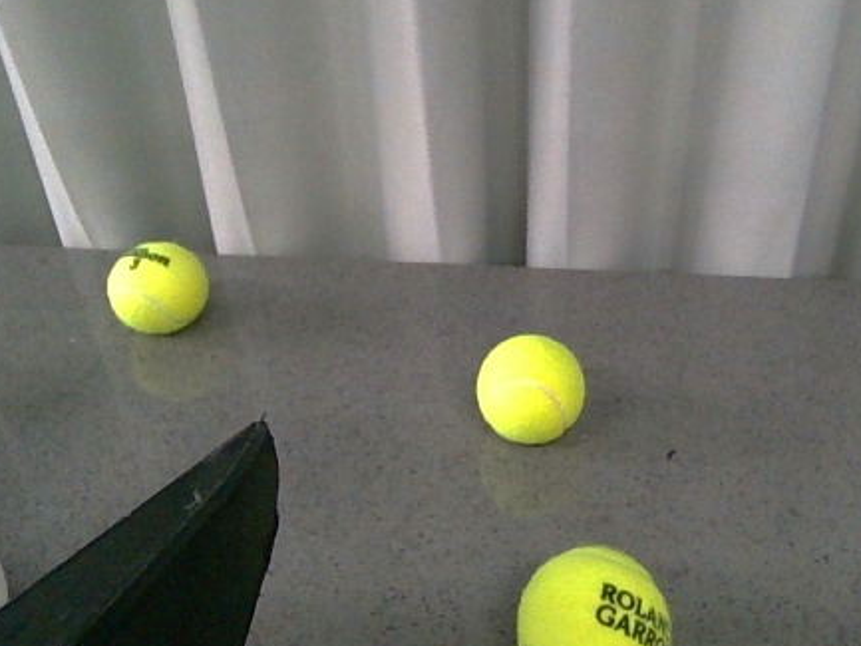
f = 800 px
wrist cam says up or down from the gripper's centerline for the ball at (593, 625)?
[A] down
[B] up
[A] down
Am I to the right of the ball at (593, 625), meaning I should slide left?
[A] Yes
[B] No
[B] No
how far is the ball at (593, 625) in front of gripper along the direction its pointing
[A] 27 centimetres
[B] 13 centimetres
[B] 13 centimetres
